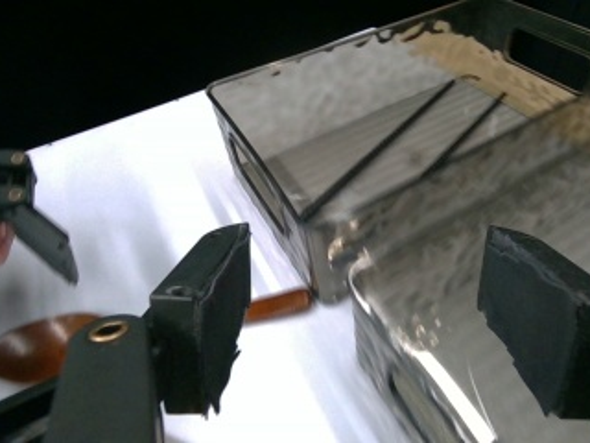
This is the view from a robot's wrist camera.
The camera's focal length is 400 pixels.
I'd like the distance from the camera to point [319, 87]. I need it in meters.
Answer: About 0.322 metres.
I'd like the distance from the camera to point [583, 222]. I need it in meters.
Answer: About 0.252 metres.
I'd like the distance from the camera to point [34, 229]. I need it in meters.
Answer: About 0.197 metres.
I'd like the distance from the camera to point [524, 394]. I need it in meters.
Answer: About 0.189 metres.
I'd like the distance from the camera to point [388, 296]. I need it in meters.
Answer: About 0.194 metres.
